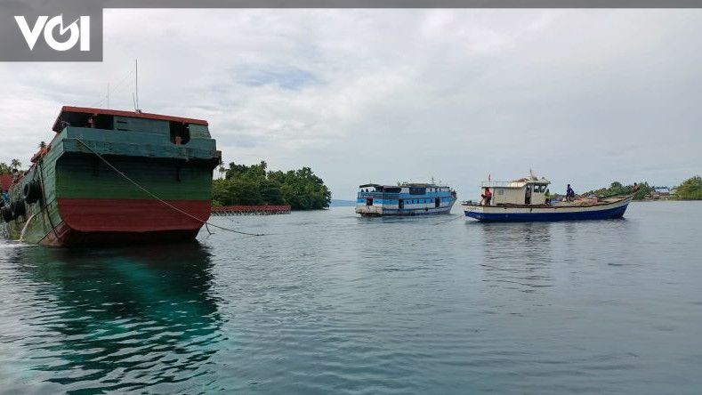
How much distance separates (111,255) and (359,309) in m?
15.4

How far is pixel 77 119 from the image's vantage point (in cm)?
2219

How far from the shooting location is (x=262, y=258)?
837 inches

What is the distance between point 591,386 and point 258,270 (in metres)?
13.0

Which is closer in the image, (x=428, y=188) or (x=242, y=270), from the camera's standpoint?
(x=242, y=270)

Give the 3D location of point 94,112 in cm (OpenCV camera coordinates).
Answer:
(-1224, -406, 2153)

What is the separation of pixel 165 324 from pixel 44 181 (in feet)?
63.9

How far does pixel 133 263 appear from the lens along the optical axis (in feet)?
60.9

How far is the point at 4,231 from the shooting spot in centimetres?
4066

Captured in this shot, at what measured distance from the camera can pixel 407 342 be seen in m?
7.97

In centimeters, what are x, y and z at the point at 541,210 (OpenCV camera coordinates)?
(1912, 130, 4528)

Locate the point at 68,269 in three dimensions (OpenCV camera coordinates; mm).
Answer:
(-10824, 2740, 17250)

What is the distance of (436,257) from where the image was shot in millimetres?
21031

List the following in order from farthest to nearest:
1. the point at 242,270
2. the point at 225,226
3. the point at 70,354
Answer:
the point at 225,226 > the point at 242,270 > the point at 70,354

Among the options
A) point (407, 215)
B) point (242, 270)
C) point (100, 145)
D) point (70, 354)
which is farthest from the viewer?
point (407, 215)

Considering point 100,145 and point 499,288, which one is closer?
point 499,288

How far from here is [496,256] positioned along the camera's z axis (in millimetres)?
20891

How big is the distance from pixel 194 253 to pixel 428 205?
2112 inches

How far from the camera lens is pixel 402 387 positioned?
19.6ft

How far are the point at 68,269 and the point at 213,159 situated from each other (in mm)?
9336

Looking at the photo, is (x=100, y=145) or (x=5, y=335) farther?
(x=100, y=145)

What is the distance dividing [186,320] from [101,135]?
49.3 ft

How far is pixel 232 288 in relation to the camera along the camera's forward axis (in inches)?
528
